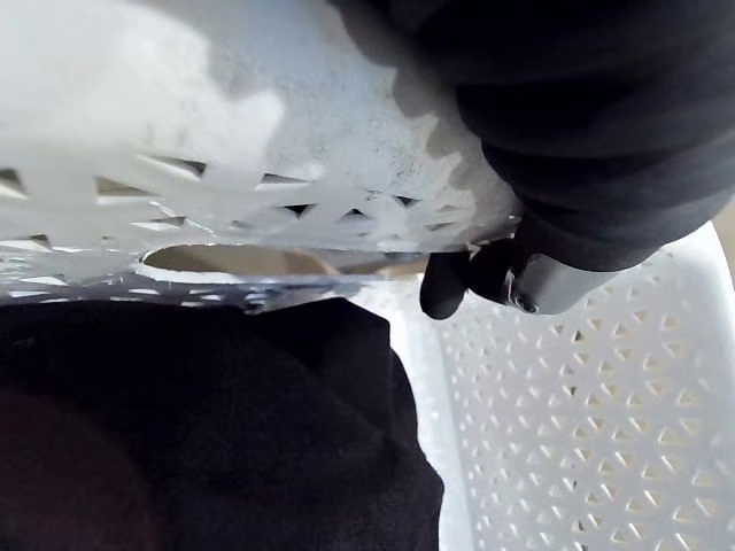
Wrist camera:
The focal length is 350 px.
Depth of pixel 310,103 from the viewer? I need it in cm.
4.7
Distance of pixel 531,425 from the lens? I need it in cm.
17.0
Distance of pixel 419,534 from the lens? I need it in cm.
10.8
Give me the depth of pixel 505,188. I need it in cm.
8.0
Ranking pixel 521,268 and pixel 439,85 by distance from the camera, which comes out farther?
pixel 521,268
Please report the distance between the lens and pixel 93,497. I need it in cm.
6.8
